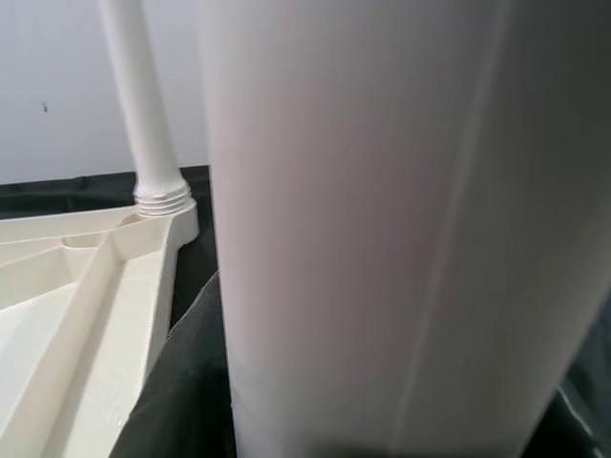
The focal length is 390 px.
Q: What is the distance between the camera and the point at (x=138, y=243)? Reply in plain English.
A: The depth at the point at (x=138, y=243) is 356 mm.
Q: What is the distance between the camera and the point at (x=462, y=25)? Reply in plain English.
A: From the look of it, the point at (x=462, y=25) is 37 mm from the camera.
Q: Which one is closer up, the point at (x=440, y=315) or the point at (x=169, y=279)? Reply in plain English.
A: The point at (x=440, y=315) and the point at (x=169, y=279) differ in depth, and the closer of them is the point at (x=440, y=315).
